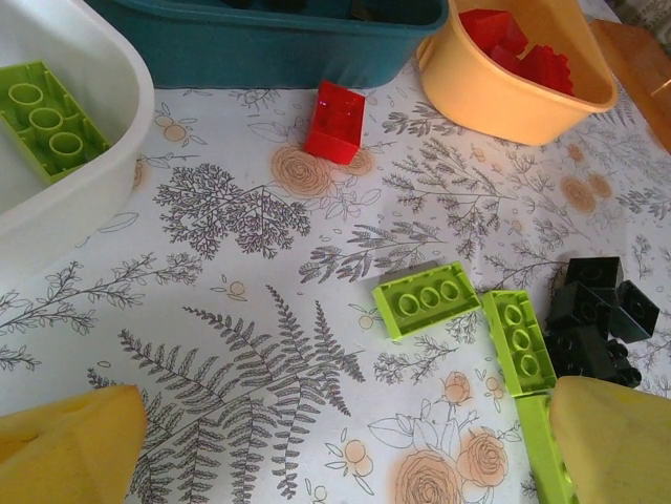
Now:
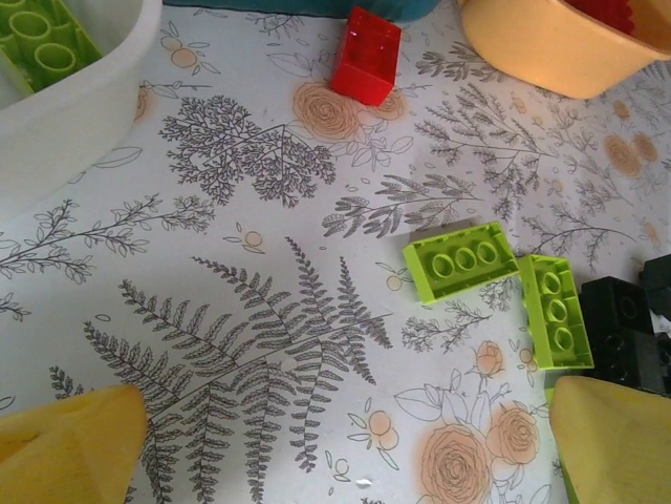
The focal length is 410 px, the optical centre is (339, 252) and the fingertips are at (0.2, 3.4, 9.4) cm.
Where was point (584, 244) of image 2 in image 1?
[545, 277]
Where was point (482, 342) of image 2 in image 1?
[450, 373]
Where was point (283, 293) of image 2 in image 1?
[264, 335]
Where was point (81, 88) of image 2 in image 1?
[90, 177]
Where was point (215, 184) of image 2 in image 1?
[202, 241]
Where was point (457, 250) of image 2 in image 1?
[422, 290]
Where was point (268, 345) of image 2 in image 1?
[252, 383]
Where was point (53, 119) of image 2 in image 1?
[68, 202]
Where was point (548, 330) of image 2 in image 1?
[514, 358]
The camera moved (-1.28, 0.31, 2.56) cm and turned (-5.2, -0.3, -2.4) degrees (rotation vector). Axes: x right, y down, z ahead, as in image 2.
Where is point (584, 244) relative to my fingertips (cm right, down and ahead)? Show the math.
Same point in image 1: (545, 277)
Lens distortion: small
Corrected for the turn = (545, 277) rotated by (5.2, 0.3, 2.4) degrees = (547, 248)
Parallax in x = 547 − 584 = -37 px
Pixels from centre = 547 − 339 = 208 px
Depth = (focal length × move right − pixels from centre × move ahead) ÷ parallax = (410 × (-1.28) − 208 × 2.56) ÷ (-37) = (-524.8 − 532.48) ÷ (-37) = -1057.28 ÷ (-37) = 28.6 cm
Right of the camera ≈ 17.3 cm
Down from the camera ≈ -0.6 cm
From the fingertips = (right, down, depth) − fingertips = (17.3, -0.6, 28.6) − (0.2, 3.4, 9.4) = (17.1, -4.0, 19.2) cm
Between the fingers? no
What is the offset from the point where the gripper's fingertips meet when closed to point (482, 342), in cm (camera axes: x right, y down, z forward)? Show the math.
Same point in image 1: (450, 373)
Lens distortion: small
Corrected for the turn = (450, 373) rotated by (5.2, 0.3, 2.4) degrees = (445, 338)
Parallax in x = 445 − 482 = -37 px
Pixels from centre = 445 − 339 = 106 px
Depth = (focal length × move right − pixels from centre × move ahead) ÷ parallax = (410 × (-1.28) − 106 × 2.56) ÷ (-37) = (-524.8 − 271.36) ÷ (-37) = -796.16 ÷ (-37) = 21.5 cm
Right of the camera = (x − centre x) × depth ÷ focal length = (482 − 339) × 21.5 ÷ 410 = 7.5 cm
Down from the camera = (y − centre y) × depth ÷ focal length = (342 − 252) × 21.5 ÷ 410 = 4.7 cm
From the fingertips = (right, down, depth) − fingertips = (7.5, 4.7, 21.5) − (0.2, 3.4, 9.4) = (7.3, 1.3, 12.1) cm
Between the fingers? no
